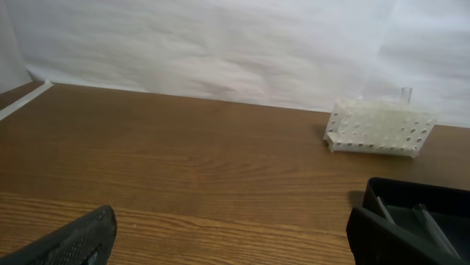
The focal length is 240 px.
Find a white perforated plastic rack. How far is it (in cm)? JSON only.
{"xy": [372, 126], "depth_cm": 44.2}
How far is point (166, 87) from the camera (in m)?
0.623
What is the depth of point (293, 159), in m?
0.432
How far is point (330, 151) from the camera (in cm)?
46.8
